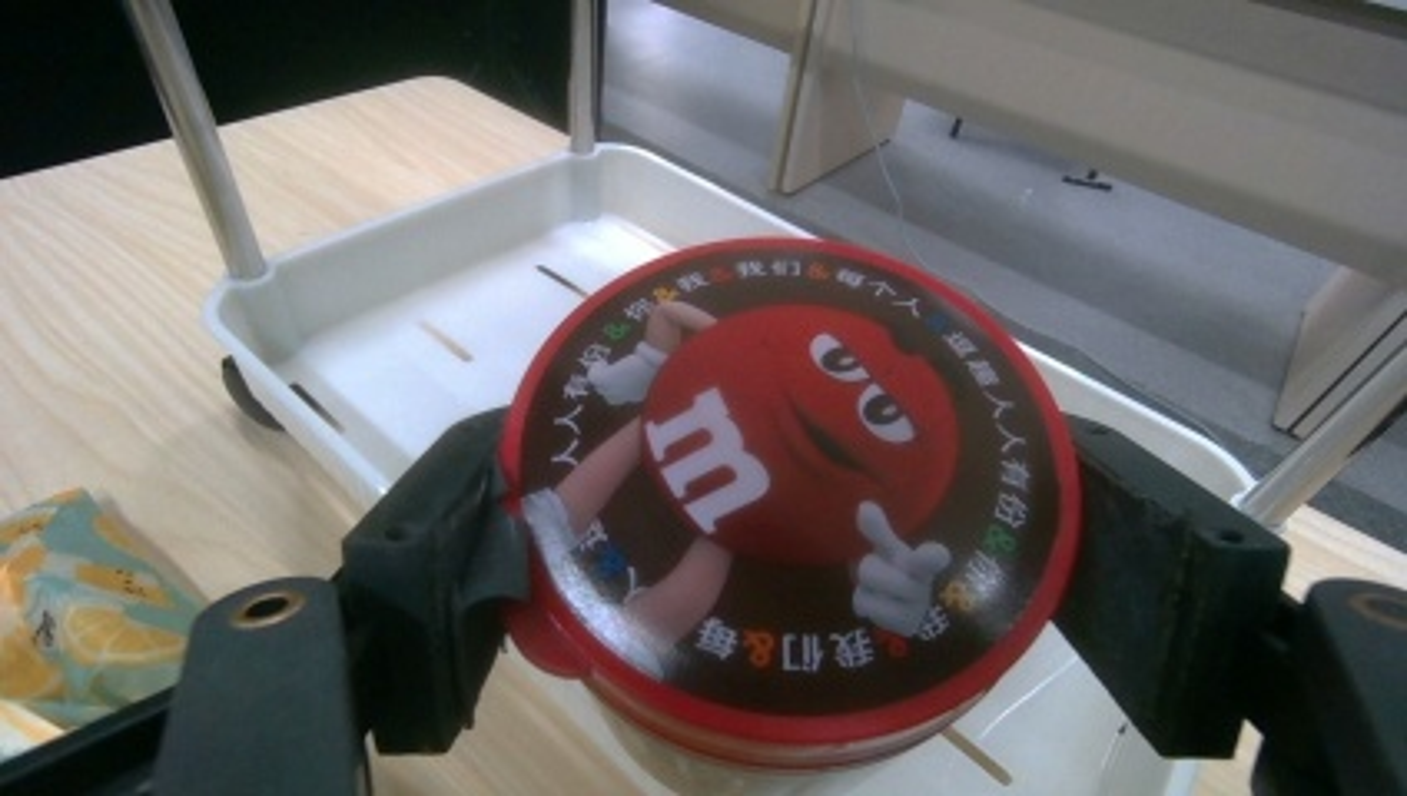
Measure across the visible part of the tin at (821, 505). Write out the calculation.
True size ≈ 6.2 cm
Opposite edges: (512, 505), (1076, 505)
Size in pixels = 1076 - 512 = 564 px
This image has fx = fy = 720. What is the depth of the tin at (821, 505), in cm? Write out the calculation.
Distance from the camera = focal length · true size / size in pixels = 720 · 6.2 / 564 = 7.9 cm
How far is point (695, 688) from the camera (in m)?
0.069
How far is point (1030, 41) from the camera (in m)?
1.290
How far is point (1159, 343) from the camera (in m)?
1.525
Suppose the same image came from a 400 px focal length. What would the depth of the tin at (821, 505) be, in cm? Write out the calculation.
Distance from the camera = focal length · true size / size in pixels = 400 · 6.2 / 564 = 4.4 cm
